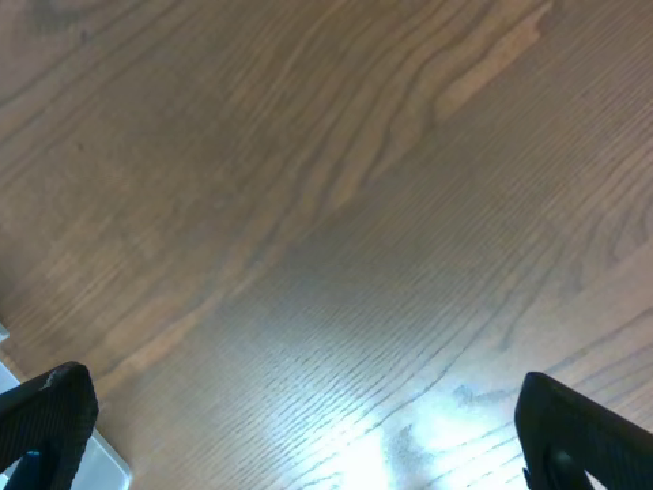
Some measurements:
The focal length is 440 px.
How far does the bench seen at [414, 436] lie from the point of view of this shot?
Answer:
about 383 mm
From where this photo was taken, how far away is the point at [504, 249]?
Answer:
about 366 mm
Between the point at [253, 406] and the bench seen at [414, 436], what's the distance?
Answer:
about 140 mm
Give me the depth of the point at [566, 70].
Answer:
about 351 mm
